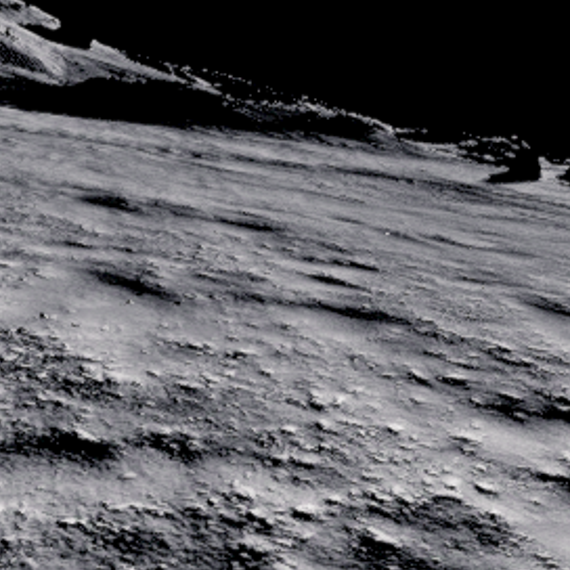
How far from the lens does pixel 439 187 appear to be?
21.5 metres

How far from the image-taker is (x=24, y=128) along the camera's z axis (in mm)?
20974

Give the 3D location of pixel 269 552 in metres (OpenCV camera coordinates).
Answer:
(-0.06, 0.88, 2.11)

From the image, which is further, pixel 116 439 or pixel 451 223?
pixel 451 223

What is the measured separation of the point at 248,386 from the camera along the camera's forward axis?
3.59 meters

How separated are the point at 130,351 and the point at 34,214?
4.40 m

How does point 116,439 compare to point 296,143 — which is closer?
point 116,439

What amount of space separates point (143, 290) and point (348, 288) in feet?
6.32

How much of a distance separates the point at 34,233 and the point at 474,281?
4476mm

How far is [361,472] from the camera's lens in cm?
273

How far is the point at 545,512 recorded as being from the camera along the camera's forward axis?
8.23 ft

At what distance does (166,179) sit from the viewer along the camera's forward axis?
1359 centimetres

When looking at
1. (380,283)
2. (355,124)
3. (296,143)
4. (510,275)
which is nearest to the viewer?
(380,283)

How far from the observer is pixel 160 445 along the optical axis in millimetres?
2824

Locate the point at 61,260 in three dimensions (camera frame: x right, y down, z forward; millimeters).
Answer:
(-1737, -122, 5934)

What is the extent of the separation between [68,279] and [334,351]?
2146 mm

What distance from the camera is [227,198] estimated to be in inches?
476

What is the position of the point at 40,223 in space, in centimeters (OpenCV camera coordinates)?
(-235, -51, 745)

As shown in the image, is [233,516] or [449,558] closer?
[449,558]

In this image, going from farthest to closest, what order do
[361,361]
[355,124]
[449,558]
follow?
[355,124] > [361,361] > [449,558]

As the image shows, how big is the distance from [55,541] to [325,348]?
99.7 inches

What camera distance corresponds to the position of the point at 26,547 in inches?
81.3

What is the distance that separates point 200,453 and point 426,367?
1949mm
